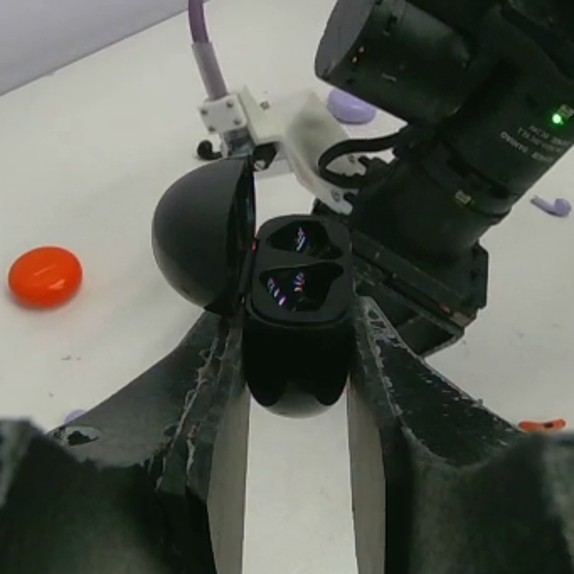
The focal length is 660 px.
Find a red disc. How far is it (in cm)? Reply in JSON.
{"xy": [47, 275], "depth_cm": 45.2}
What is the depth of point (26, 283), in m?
0.447
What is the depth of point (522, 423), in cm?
41.0
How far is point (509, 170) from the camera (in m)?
0.289
